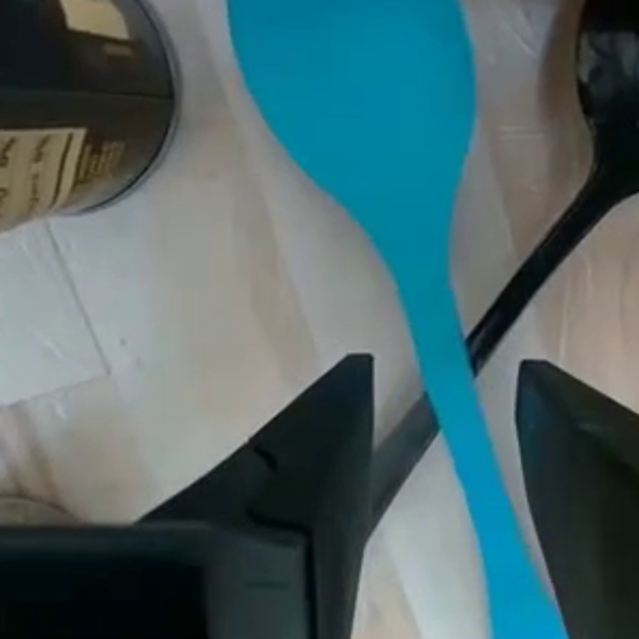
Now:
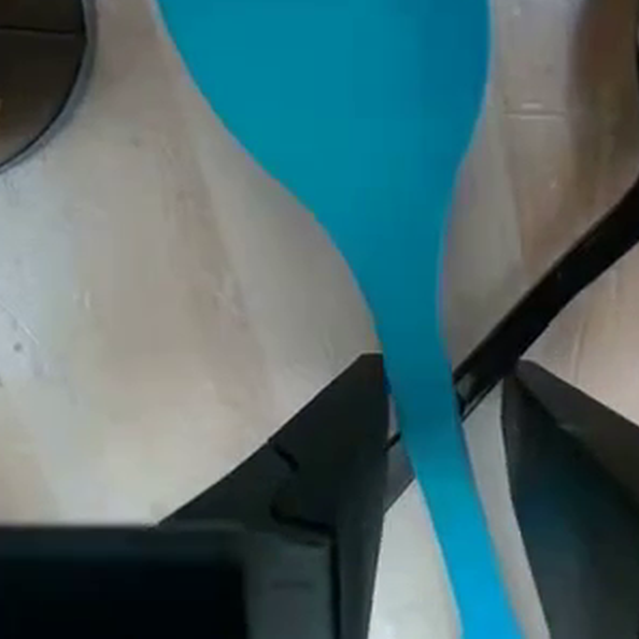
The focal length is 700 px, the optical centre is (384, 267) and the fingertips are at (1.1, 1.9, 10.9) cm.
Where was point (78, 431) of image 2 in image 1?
[169, 412]
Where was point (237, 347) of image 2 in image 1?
[292, 333]
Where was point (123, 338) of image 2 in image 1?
[201, 331]
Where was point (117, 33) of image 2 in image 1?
[196, 95]
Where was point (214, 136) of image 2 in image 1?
[271, 165]
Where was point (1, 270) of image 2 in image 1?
[110, 281]
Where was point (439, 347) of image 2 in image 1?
[451, 312]
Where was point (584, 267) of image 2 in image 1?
[558, 246]
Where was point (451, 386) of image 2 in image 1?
[464, 349]
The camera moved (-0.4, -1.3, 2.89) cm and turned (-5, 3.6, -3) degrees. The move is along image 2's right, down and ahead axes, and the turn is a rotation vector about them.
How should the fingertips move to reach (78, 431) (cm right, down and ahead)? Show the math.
Same point in image 1: (169, 412)
Lens distortion: small
Corrected for the turn = (169, 412) rotated by (5, -3.6, 3) degrees = (117, 339)
Disparity in y = 339 - 431 = -92 px
Pixels from centre = 339 - 267 = 72 px
Depth = (focal length · move down - pixels from centre · move ahead) / disparity = (700 · (-1.3) - 72 · 2.89) / (-92) = (-910 - 208.08) / (-92) = -1118.08 / (-92) = 12.2 cm
Right of the camera = (x - centre x) · depth / focal length = (78 - 384) · 12.2 / 700 = -5.3 cm
Down from the camera = (y - centre y) · depth / focal length = (431 - 267) · 12.2 / 700 = 2.9 cm
Offset = (right, down, depth) - fingertips = (-5.3, 2.9, 12.2) - (1.1, 1.9, 10.9) = (-6.4, 1.0, 1.3) cm
Would the fingertips close on that exact spot? no
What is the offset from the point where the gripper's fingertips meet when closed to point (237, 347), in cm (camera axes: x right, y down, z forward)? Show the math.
Same point in image 1: (292, 333)
Lens distortion: small
Corrected for the turn = (292, 333) rotated by (5, -3.6, 3) degrees = (246, 266)
Disparity in y = 266 - 347 = -81 px
Pixels from centre = 266 - 267 = -1 px
Depth = (focal length · move down - pixels from centre · move ahead) / disparity = (700 · (-1.3) - (-1) · 2.89) / (-81) = (-910 - (-2.89)) / (-81) = -907.11 / (-81) = 11.2 cm
Right of the camera = (x - centre x) · depth / focal length = (237 - 384) · 11.2 / 700 = -2.4 cm
Down from the camera = (y - centre y) · depth / focal length = (347 - 267) · 11.2 / 700 = 1.3 cm
Offset = (right, down, depth) - fingertips = (-2.4, 1.3, 11.2) - (1.1, 1.9, 10.9) = (-3.5, -0.6, 0.3) cm
Would the fingertips close on that exact spot? maybe
